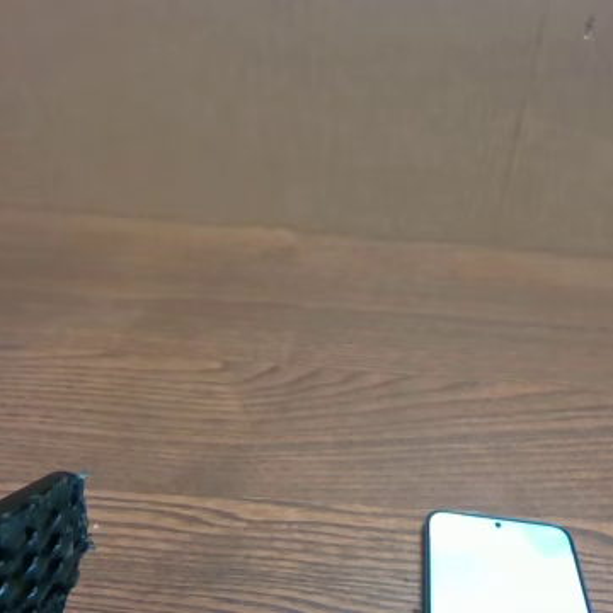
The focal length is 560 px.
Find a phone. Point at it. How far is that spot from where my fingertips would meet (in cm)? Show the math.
Where the fingertips would meet: at (348, 503), depth ≈ 9.5 cm
Phone: at (501, 562), depth ≈ 27.0 cm
Ahead = object depth - fingertip depth = 27.0 - 9.5 = 17.5 cm
Right of the fingertips ≈ 7.3 cm
Down from the fingertips ≈ 9.1 cm
Straight-line distance = sqrt(ahead^2 + right^2 + down^2) = sqrt(17.5^2 + 7.3^2 + 9.1^2) = 21.0 cm
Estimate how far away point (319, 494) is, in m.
0.31
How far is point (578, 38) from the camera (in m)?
0.53
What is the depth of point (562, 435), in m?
0.36
